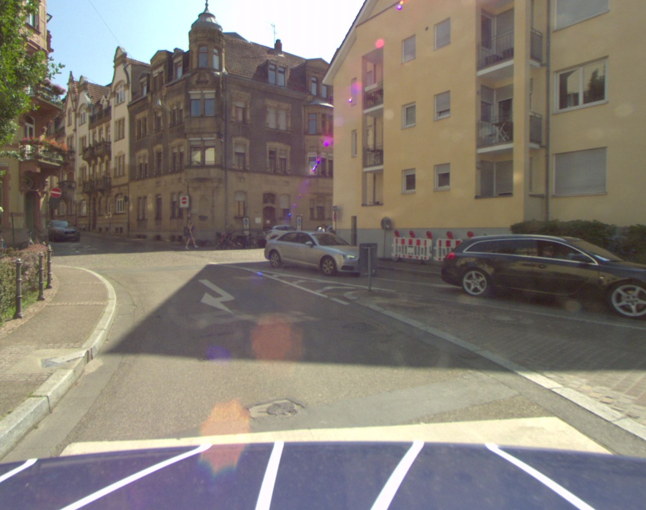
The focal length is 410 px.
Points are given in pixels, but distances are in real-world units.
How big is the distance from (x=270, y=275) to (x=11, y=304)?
28.2 feet

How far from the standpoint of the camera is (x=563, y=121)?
563 inches

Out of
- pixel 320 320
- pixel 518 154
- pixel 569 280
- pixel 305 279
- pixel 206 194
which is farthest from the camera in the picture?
pixel 206 194

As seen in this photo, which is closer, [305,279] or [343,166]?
[305,279]

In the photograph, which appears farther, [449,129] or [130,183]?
[130,183]

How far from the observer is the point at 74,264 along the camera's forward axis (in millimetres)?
16100

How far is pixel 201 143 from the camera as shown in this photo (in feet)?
89.3

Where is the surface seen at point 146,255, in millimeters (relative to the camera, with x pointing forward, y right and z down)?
(20176, -9110, 58)

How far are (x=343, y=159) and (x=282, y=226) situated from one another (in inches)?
294

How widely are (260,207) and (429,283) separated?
64.2 ft

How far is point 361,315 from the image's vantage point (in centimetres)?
789

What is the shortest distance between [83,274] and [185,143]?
60.9 feet

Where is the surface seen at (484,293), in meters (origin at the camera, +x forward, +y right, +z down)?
(9.58, 3.46, 0.84)

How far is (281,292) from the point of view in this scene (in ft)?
34.5

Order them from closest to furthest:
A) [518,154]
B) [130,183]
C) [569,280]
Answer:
[569,280] < [518,154] < [130,183]

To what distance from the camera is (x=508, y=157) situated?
51.7 ft

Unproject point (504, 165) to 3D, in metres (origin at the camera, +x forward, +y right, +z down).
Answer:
(15.96, 6.58, -3.35)

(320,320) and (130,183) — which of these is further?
(130,183)

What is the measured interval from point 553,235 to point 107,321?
1219 centimetres

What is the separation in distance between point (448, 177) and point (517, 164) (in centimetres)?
565

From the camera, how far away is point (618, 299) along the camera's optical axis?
7.76 meters

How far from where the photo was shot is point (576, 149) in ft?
46.2

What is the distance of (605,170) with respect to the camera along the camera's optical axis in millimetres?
13628
